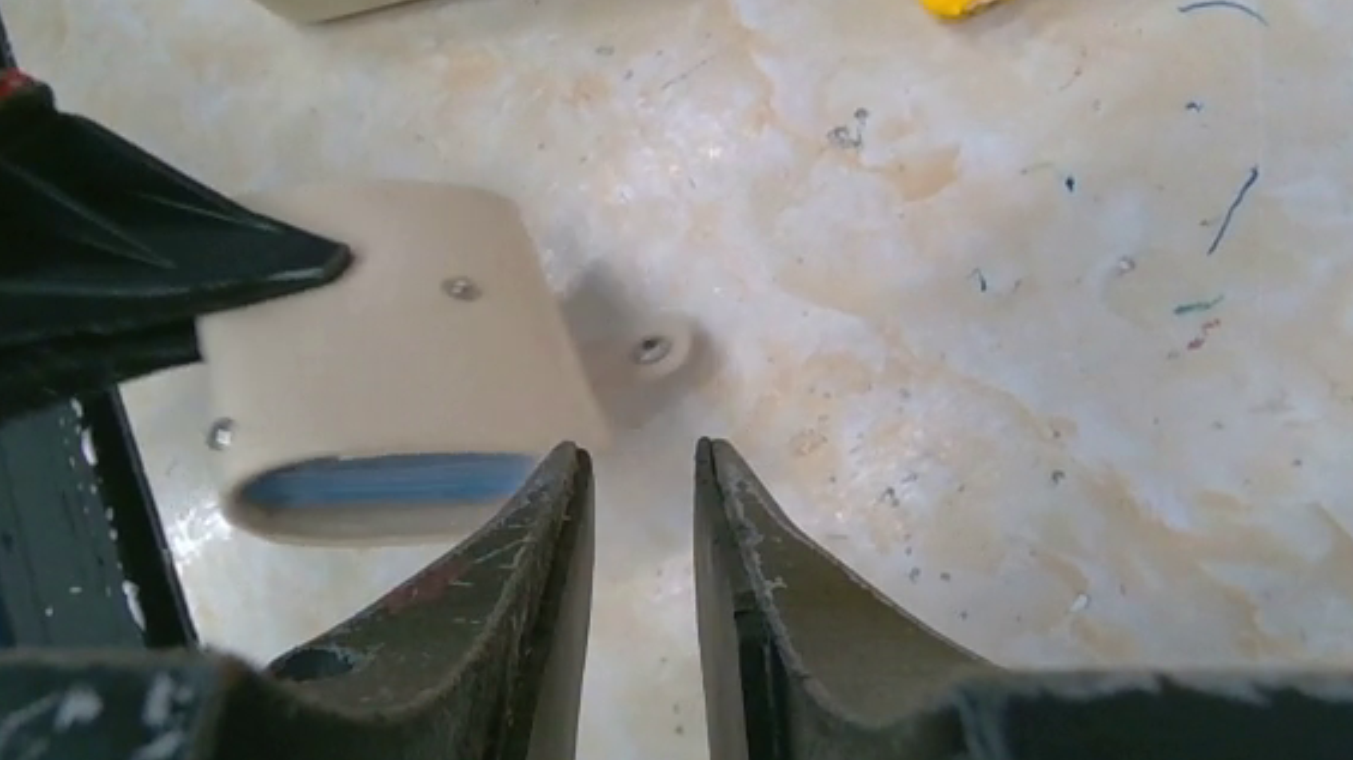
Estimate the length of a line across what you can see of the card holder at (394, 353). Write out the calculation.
Actual size: about 8.1 cm
Opposite edges: (210, 379), (573, 344)
Size in pixels = sqrt((573 - 210)^2 + (379 - 344)^2) = 365 px
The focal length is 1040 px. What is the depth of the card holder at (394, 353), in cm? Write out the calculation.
Depth = focal length * actual size / size in pixels = 1040 * 8.1 / 365 = 23.1 cm
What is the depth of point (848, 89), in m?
0.300
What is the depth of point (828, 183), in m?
0.296
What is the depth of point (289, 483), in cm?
21.4
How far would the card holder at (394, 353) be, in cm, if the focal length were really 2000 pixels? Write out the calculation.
Depth = focal length * actual size / size in pixels = 2000 * 8.1 / 365 = 44.4 cm
